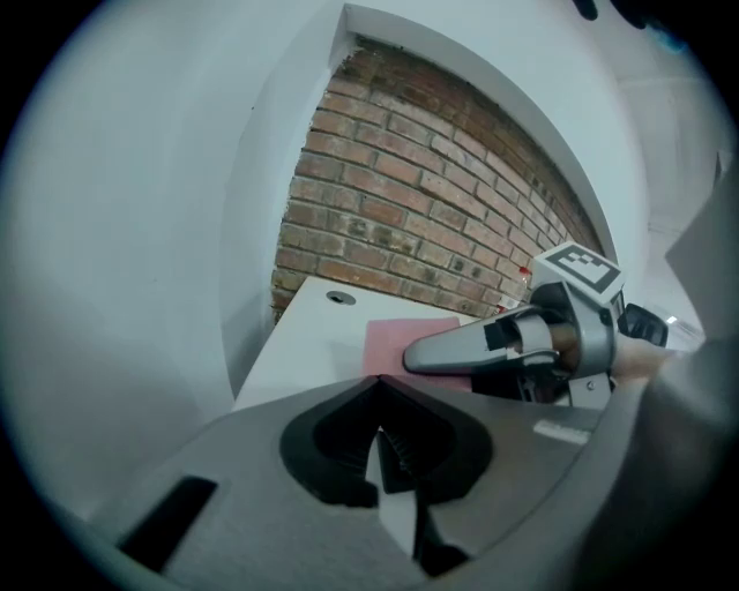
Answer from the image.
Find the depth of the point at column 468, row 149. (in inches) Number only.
15
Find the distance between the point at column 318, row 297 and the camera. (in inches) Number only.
14
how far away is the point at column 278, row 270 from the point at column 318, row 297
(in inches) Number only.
7
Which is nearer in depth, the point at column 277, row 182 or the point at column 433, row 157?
point at column 277, row 182
